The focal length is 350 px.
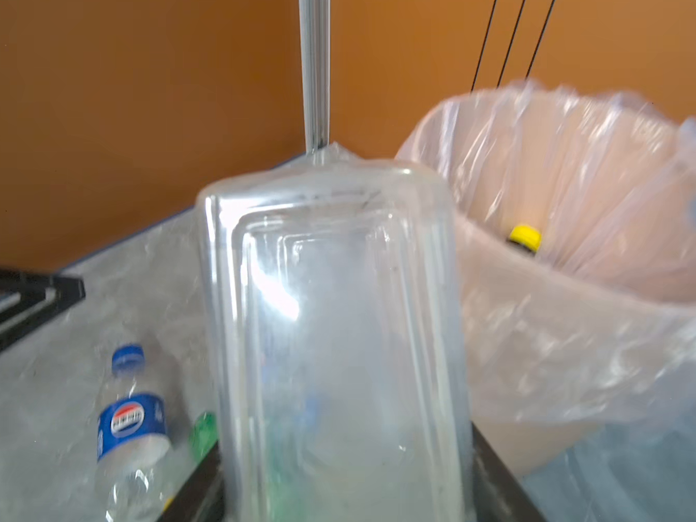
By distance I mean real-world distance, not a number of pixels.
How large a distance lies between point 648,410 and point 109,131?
0.679 meters

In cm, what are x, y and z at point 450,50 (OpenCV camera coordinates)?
(15.9, -30.6, 51.8)

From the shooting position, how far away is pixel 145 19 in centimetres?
48.6

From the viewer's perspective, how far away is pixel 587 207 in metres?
0.318

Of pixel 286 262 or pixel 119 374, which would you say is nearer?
pixel 286 262

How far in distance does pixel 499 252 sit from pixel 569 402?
0.071 metres

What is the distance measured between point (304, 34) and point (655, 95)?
0.574 m

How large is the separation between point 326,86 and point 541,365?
718 mm

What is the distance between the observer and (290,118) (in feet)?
2.467

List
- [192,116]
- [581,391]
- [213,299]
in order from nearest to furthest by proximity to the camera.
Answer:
[213,299]
[581,391]
[192,116]

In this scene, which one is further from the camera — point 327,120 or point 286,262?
point 327,120

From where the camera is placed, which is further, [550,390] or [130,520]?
[130,520]

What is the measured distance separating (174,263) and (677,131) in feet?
1.941

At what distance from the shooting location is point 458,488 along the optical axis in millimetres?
74

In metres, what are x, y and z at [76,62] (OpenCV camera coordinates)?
(-0.369, -0.254, 0.463)

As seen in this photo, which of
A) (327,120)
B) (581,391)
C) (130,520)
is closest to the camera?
(581,391)

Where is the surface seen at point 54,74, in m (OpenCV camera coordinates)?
(-0.391, -0.234, 0.454)

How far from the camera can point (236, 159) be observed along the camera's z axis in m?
0.714

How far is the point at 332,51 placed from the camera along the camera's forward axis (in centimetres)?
68.4

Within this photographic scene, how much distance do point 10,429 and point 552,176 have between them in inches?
23.45

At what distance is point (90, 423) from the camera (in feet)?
1.261

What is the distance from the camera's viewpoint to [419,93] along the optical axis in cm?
59.1

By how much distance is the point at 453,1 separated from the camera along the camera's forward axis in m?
0.481
